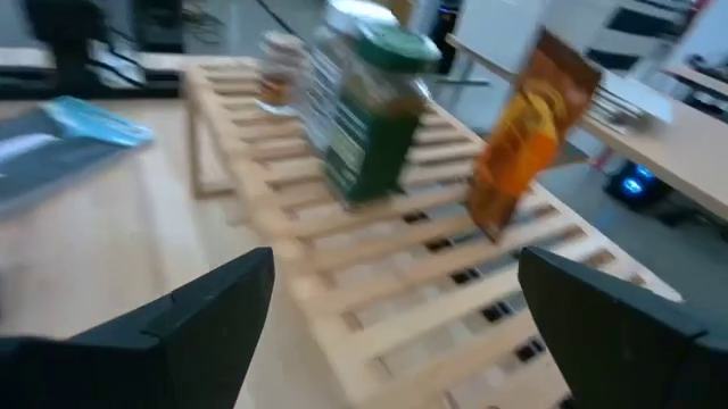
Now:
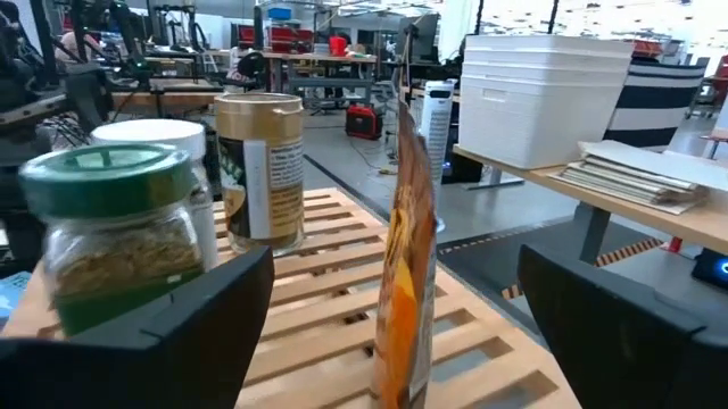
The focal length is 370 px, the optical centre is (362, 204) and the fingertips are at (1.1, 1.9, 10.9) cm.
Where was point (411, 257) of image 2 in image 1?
[561, 124]
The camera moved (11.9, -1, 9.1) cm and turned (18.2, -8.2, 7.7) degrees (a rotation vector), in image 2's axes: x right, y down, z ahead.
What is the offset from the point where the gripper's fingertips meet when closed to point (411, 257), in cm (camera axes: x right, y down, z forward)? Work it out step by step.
In image 1: (561, 124)
Lens distortion: small
With the camera's turn undone = (561, 124) rotated by (-18.2, 8.2, -7.7) degrees = (622, 210)
Disparity in x = 622 - 411 = 211 px
Pixels from centre = 622 - 362 = 260 px
Depth = (focal length * move right - pixels from centre * move ahead) / disparity = (370 * 11.9 - 260 * 9.1) / 211 = (4403 - 2366) / 211 = 2037 / 211 = 9.7 cm
Right of the camera = (x - centre x) * depth / focal length = (411 - 362) * 9.7 / 370 = 1.3 cm
Down from the camera = (y - centre y) * depth / focal length = (257 - 204) * 9.7 / 370 = 1.4 cm
Offset = (right, down, depth) - fingertips = (1.3, 1.4, 9.7) - (1.1, 1.9, 10.9) = (0.2, -0.5, -1.2) cm
Between the fingers? yes
